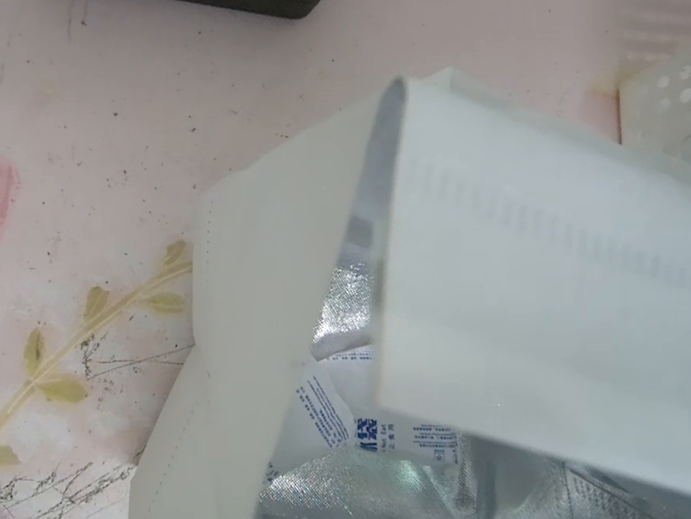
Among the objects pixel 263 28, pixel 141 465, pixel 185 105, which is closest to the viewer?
pixel 141 465

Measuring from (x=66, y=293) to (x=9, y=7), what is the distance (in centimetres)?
17.2

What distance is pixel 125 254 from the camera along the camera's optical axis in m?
0.31

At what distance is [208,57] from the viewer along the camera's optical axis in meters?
0.34

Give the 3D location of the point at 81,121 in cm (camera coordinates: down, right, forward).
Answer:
(-8.2, -16.6, 30.9)

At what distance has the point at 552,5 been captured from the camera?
1.477 ft

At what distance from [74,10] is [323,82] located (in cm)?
17.1

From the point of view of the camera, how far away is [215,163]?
1.117 feet

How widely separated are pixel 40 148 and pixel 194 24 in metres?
0.13

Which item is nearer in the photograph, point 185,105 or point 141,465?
point 141,465

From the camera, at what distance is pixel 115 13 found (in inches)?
12.69

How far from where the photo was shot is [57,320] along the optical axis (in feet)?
0.96

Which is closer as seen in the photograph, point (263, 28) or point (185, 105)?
point (185, 105)

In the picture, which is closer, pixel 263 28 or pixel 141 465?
pixel 141 465

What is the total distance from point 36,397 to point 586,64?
1.477ft

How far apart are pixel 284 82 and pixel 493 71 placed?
0.520 feet

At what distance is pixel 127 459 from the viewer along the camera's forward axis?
305 mm

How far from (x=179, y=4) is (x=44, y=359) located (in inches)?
9.12

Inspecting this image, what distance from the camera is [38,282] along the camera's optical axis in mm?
291

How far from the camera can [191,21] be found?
1.121 feet

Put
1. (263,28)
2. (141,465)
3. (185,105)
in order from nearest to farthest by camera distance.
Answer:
1. (141,465)
2. (185,105)
3. (263,28)

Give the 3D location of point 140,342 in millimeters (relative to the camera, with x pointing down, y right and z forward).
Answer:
(48, -128, 313)

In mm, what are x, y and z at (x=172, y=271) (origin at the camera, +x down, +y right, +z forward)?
(7, -111, 324)
